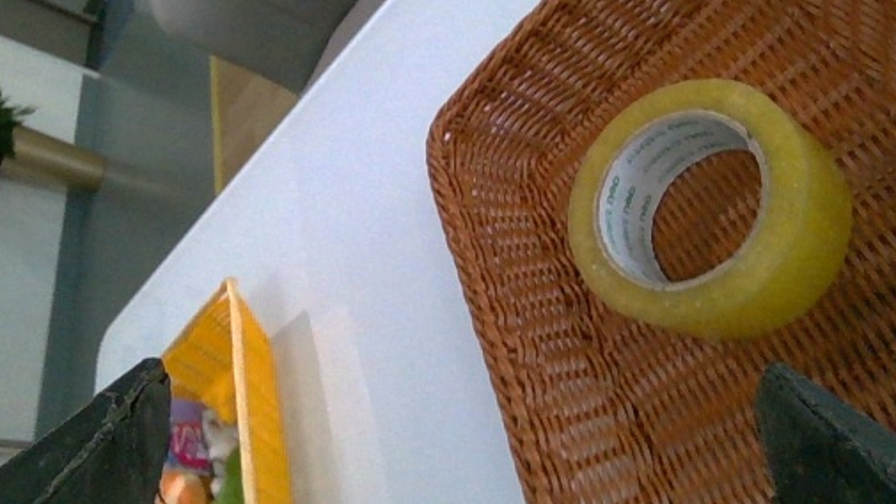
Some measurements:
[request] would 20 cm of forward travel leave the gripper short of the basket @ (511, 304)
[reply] Yes.
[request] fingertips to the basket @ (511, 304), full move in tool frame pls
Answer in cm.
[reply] Go 5.0 cm to the right, 16.4 cm down and 23.9 cm forward.
